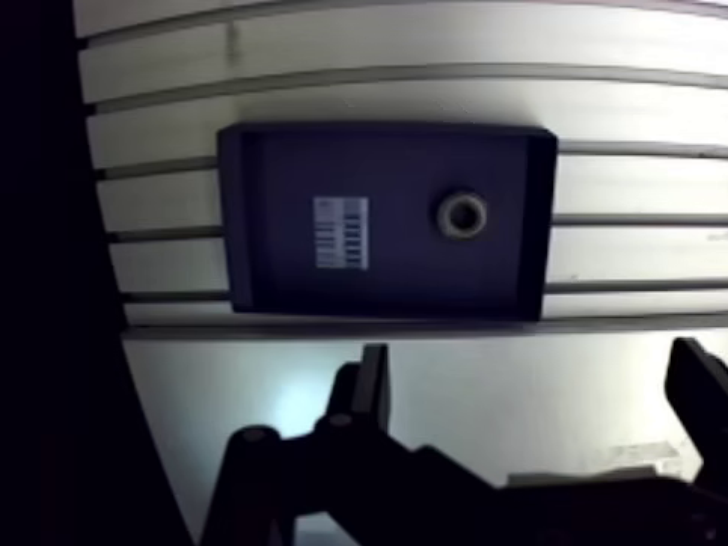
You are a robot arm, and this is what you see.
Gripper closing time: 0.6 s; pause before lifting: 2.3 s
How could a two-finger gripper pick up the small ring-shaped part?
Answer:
Close the fingers around its outer sides.
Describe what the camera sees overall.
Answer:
A dark, shallow rectangular tray sits on a pale surface with long parallel grooves. Inside the tray are a white barcode label and a small round metallic part with a hole in its middle. Black gripper fingers reach in from the bottom of the view.
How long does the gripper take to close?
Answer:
0.6 s
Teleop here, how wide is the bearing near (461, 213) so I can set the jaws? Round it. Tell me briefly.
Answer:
Close to 3 centimeters.
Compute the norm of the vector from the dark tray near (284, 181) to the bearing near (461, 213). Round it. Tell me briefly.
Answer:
approx 12 centimeters
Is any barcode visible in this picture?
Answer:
Yes, on a white label.
